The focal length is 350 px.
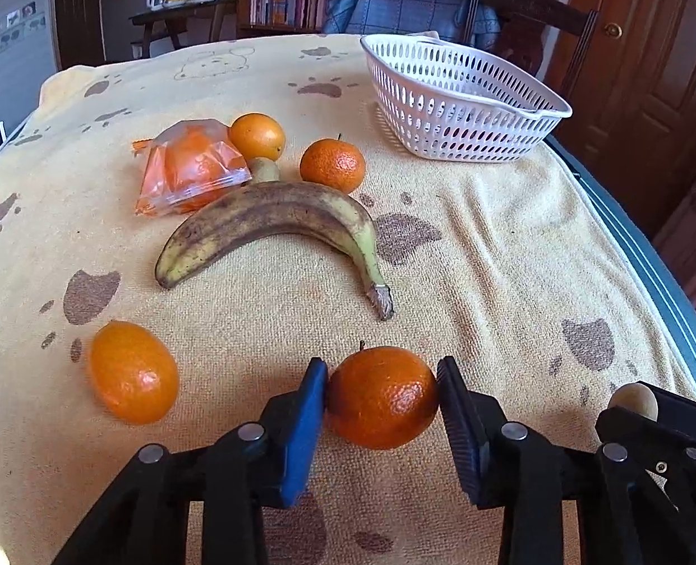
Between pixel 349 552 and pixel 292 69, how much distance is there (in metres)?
0.449

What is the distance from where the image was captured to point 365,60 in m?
0.389

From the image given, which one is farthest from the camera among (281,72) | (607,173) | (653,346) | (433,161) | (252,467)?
(607,173)

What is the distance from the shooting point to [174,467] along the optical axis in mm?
70

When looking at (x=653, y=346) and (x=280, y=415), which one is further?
(x=653, y=346)

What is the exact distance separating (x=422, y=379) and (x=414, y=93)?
17.6 cm

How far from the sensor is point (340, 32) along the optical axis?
1.081 meters

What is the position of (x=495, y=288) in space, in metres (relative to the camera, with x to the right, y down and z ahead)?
(0.082, 0.004, 0.180)

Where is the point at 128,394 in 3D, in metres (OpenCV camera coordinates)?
(-0.083, 0.041, 0.106)

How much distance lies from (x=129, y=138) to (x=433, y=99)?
26.2 centimetres

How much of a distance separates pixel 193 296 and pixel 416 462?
0.130 m

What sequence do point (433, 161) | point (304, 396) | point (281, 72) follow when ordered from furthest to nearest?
point (281, 72), point (433, 161), point (304, 396)

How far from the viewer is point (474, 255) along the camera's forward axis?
0.194 meters

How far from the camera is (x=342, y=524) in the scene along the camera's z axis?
10.3 centimetres

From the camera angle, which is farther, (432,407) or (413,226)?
(413,226)

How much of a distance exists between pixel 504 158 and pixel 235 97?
0.865 feet

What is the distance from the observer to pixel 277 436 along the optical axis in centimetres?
8.0

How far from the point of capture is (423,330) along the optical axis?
163 millimetres

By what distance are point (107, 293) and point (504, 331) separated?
21.8 centimetres

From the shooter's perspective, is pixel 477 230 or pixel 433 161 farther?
pixel 433 161

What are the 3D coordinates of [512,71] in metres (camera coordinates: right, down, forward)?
(0.163, -0.217, 0.275)

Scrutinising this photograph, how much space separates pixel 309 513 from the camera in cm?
10.5

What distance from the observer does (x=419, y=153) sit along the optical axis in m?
0.244
